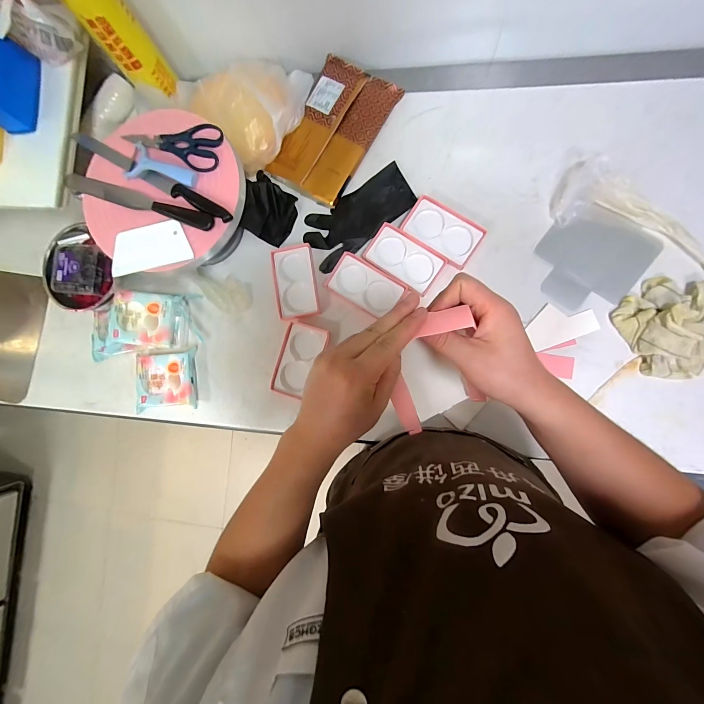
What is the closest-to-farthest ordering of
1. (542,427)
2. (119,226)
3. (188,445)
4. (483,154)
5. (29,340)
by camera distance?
(542,427)
(119,226)
(483,154)
(29,340)
(188,445)

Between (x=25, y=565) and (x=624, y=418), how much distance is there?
104.09 inches

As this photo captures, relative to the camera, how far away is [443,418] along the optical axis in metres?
0.600

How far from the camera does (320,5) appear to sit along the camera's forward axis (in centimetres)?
64.9

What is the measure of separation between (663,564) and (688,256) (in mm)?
586

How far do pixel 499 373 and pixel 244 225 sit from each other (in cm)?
61.2

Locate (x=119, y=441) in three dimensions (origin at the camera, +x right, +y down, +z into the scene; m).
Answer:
(-1.166, 0.448, 1.623)

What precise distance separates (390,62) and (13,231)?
0.997m

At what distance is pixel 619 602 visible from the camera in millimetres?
194

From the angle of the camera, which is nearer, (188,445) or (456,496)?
(456,496)

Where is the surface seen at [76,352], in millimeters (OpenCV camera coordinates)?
(-603, 0, 710)

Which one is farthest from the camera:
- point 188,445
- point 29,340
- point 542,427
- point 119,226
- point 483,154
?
point 188,445

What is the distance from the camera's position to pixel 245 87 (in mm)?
579

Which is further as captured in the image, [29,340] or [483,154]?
[29,340]

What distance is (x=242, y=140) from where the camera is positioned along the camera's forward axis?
2.111ft

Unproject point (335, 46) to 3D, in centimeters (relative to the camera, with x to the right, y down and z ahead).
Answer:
(-3.4, -65.4, 69.3)

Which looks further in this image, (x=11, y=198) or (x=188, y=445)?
(x=188, y=445)

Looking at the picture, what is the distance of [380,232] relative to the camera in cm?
64.1

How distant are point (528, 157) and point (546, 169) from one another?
41mm

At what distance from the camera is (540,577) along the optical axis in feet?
0.703

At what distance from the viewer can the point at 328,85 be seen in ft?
2.186

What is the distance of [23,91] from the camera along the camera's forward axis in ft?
1.903

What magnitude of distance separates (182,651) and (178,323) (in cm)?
56.4
